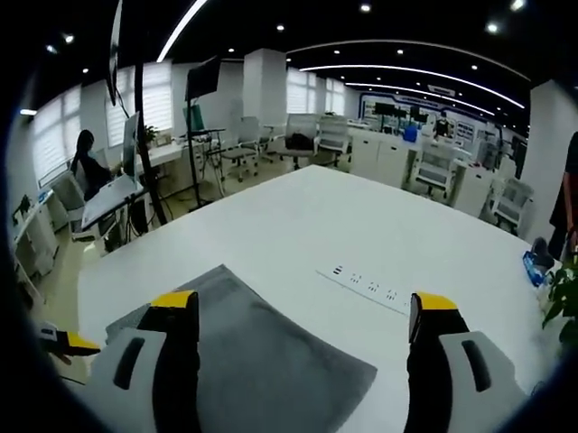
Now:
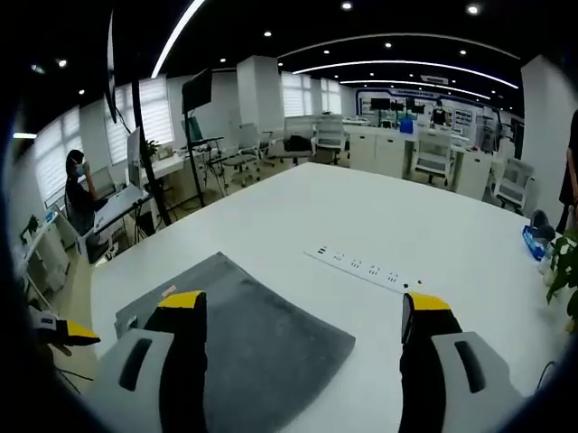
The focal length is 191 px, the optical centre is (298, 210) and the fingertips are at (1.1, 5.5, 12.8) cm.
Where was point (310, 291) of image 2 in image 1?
[327, 318]
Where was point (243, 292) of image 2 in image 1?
[253, 317]
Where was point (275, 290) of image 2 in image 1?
[290, 316]
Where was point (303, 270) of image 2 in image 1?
[318, 292]
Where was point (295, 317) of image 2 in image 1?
[314, 348]
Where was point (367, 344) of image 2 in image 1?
[387, 372]
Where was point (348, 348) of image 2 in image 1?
[370, 379]
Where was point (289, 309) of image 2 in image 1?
[307, 339]
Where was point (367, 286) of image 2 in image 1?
[385, 312]
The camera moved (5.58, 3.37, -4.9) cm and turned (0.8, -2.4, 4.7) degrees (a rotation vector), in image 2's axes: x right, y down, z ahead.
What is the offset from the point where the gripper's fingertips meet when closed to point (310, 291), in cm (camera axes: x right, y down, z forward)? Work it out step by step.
In image 1: (327, 318)
Lens distortion: too large to triangulate
Depth by eye: about 33.4 cm
Right of the camera: about 2.2 cm
Down from the camera: about 15.2 cm
Offset = (right, down, depth) - fingertips = (2.2, 15.2, 33.4) - (1.1, 5.5, 12.8) = (1.1, 9.7, 20.6) cm
Would closing now pinch that exact spot? no
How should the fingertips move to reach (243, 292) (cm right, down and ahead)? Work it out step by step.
In image 1: (253, 317)
Lens distortion: too large to triangulate
Depth by eye: about 33.6 cm
Right of the camera: about -10.7 cm
Down from the camera: about 16.0 cm
Offset = (right, down, depth) - fingertips = (-10.7, 16.0, 33.6) - (1.1, 5.5, 12.8) = (-11.8, 10.5, 20.8) cm
Would closing now pinch that exact spot? no
